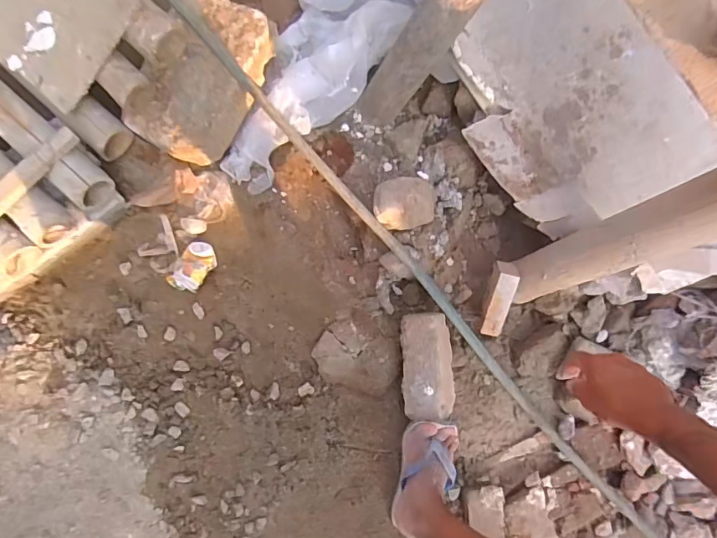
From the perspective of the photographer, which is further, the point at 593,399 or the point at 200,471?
the point at 200,471

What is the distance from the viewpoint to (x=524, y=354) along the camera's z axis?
0.925m

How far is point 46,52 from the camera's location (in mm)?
910

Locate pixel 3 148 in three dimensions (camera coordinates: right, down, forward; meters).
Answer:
(-0.677, -0.226, 0.908)

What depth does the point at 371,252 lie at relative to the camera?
3.106ft

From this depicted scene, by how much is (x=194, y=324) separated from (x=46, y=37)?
0.602 meters

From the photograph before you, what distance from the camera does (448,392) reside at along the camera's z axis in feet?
2.959

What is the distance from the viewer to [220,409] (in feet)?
3.005

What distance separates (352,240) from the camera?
100.7 cm

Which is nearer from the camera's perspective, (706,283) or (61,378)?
(706,283)

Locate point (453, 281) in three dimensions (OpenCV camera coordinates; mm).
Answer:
(191, 29, 962)

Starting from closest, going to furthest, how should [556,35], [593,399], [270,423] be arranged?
[593,399], [556,35], [270,423]

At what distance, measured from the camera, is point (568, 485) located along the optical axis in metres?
0.911

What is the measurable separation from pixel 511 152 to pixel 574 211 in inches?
5.90

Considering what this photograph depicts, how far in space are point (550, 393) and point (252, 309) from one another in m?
0.631

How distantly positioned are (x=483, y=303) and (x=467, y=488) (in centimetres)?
37.2

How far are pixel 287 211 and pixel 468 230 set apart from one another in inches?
14.73

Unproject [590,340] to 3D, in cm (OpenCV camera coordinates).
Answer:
(43.7, 13.7, 89.0)

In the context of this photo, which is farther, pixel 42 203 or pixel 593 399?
pixel 42 203

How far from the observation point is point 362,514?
0.897 metres

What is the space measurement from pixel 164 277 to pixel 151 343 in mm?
137

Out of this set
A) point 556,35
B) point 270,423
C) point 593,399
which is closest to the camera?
point 593,399

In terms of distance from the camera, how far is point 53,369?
0.928 metres
